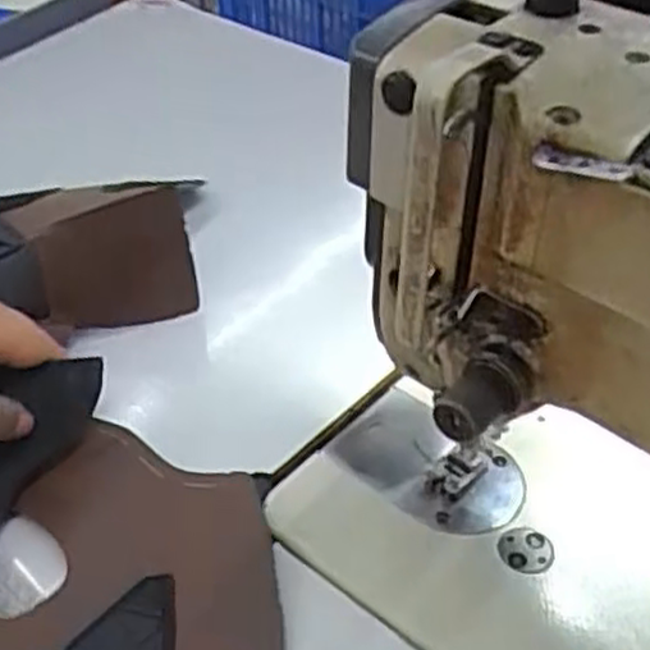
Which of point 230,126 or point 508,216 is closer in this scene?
point 508,216

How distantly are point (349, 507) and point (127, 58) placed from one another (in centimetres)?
65.7

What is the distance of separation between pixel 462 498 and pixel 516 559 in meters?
0.040

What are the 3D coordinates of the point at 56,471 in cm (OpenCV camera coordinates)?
(-13.6, 7.4, 45.0)

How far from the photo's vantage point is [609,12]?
0.312 meters

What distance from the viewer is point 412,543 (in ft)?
1.396

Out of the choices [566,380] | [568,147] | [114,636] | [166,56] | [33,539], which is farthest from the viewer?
[166,56]

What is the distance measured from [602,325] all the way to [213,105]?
71.6 cm

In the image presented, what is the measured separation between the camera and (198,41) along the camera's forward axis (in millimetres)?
864

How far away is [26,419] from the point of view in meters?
0.439

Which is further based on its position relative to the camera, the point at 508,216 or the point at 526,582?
the point at 526,582

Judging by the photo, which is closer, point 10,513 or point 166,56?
point 10,513

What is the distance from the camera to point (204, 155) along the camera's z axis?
1.030 m

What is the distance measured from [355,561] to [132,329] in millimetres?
207

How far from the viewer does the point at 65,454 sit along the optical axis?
17.96 inches

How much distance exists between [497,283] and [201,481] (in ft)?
0.637

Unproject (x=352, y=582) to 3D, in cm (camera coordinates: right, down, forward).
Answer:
(1.3, 11.8, 41.1)

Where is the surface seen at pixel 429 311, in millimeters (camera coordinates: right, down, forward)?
(37, -4, 332)

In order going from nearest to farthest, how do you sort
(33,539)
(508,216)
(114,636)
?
(508,216)
(114,636)
(33,539)

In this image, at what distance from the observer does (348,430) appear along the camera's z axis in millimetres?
476

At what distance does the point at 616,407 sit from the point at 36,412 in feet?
0.917

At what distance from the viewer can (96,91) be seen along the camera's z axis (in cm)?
102.0

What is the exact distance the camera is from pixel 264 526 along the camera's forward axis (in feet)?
1.401
